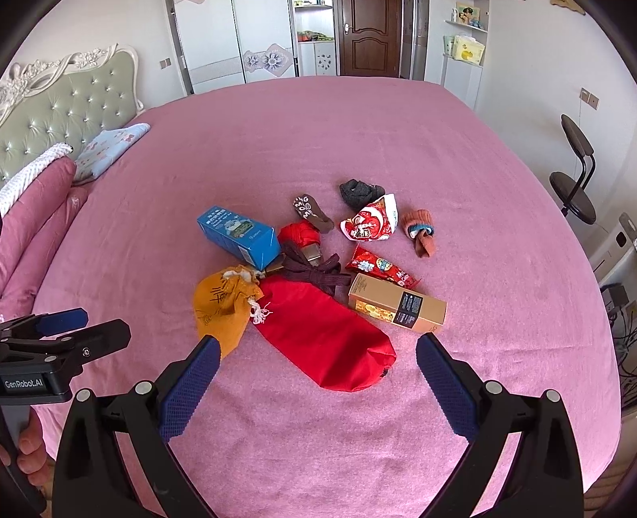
Depth-wise, the black sock at pixel (359, 192) exceeds the spot at pixel (495, 293) by 9.8 centimeters.
Measured from the camera, the orange sock at pixel (421, 232) is 35.3 centimeters away.
Between the orange drawstring bag at pixel (223, 309) and the dark brown sock at pixel (313, 212), the more distant from the lens is the dark brown sock.
Measured from the camera, the red pouch at pixel (327, 337) is 28.8 centimeters away.
The nearer to the camera, of the red snack wrapper at pixel (381, 267) and the gold box at pixel (397, 303), is the gold box.
Of the two, the blue carton at pixel (239, 235) and the spot at pixel (296, 139), the farther is the spot at pixel (296, 139).
Measured from the camera, the farther of the spot at pixel (269, 267) and the spot at pixel (430, 406) is the spot at pixel (269, 267).
